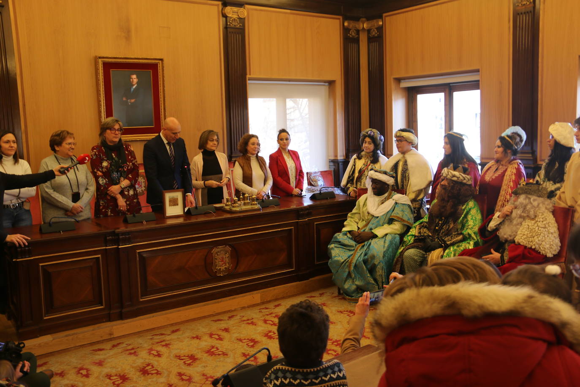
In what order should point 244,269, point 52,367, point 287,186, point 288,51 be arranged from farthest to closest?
point 288,51 → point 287,186 → point 244,269 → point 52,367

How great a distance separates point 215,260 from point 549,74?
14.8ft

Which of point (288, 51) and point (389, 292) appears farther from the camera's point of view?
point (288, 51)

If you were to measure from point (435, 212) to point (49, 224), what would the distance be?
3.21 meters

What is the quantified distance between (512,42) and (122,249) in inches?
208

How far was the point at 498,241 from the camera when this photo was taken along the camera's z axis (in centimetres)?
435

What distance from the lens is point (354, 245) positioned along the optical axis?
511 centimetres

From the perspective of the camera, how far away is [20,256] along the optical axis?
389cm

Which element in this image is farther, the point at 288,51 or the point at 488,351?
the point at 288,51

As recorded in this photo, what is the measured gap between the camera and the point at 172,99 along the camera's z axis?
22.3 feet

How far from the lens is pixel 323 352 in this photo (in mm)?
1804

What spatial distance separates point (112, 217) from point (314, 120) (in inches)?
165

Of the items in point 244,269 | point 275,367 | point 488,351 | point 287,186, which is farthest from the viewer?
point 287,186

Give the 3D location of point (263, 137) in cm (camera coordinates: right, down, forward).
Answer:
(-39, -83, 779)

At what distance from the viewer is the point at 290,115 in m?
8.00

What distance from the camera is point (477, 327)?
1236 millimetres

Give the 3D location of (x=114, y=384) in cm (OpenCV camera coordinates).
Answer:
(-115, 125, 348)

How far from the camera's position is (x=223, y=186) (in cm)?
603

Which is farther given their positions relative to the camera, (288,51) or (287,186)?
(288,51)

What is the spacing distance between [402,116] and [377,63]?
904 millimetres

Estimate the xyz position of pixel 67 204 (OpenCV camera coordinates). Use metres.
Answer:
(-1.91, 0.10, 4.56)

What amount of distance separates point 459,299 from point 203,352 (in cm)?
303

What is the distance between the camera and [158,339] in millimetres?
4242
